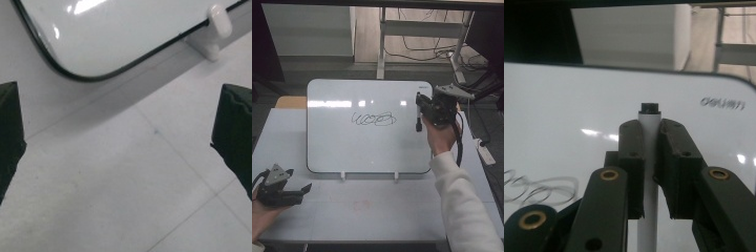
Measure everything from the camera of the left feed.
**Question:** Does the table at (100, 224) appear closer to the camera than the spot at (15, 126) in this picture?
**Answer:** no

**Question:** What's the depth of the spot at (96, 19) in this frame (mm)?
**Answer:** approx. 147 millimeters

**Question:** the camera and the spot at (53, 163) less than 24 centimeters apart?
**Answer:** yes

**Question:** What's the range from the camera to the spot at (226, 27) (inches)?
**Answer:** approx. 7.1 inches

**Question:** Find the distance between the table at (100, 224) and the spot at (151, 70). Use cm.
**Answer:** approx. 11.3 centimeters

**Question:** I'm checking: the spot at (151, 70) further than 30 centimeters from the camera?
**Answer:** no

